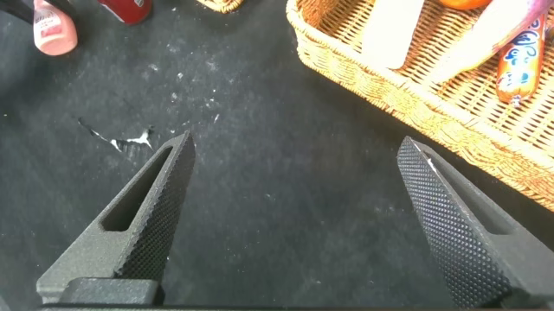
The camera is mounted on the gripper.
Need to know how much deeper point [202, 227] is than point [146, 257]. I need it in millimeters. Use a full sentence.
Point [202, 227] is farther from the camera than point [146, 257] by 223 millimetres.
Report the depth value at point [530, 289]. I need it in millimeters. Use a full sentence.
The distance from the camera to point [530, 289] comes out to 64 millimetres.
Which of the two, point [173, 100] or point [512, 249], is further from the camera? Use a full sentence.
Between point [173, 100] and point [512, 249], the greater distance from the camera belongs to point [173, 100].
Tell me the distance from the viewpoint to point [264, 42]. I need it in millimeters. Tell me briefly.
Point [264, 42] is at a depth of 339 millimetres.
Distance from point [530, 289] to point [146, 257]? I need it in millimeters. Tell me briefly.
As the crow flies, point [146, 257] to point [530, 289] is 95 millimetres.
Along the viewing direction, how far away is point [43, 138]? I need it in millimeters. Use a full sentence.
The distance from the camera to point [43, 138] comes out to 387 millimetres.
